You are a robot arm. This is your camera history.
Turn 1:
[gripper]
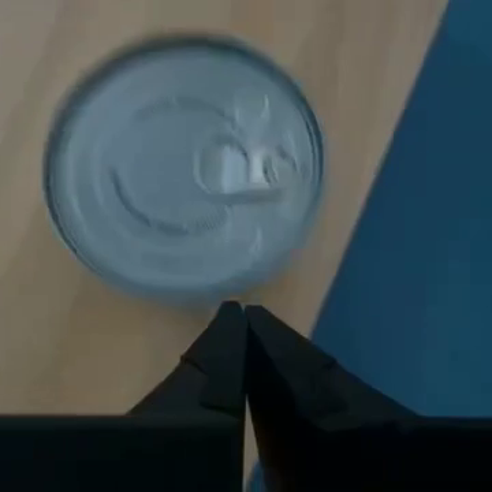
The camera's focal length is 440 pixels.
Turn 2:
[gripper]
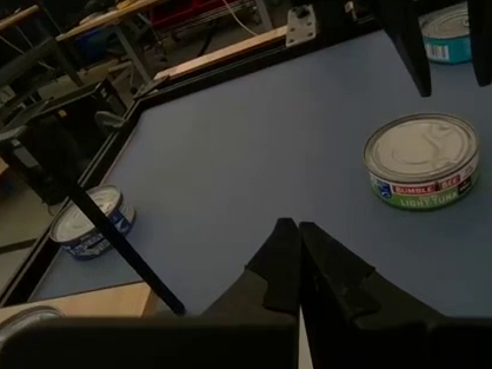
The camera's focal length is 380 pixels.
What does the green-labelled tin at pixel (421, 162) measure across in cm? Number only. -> 8.2
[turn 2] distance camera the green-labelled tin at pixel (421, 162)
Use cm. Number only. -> 28.9
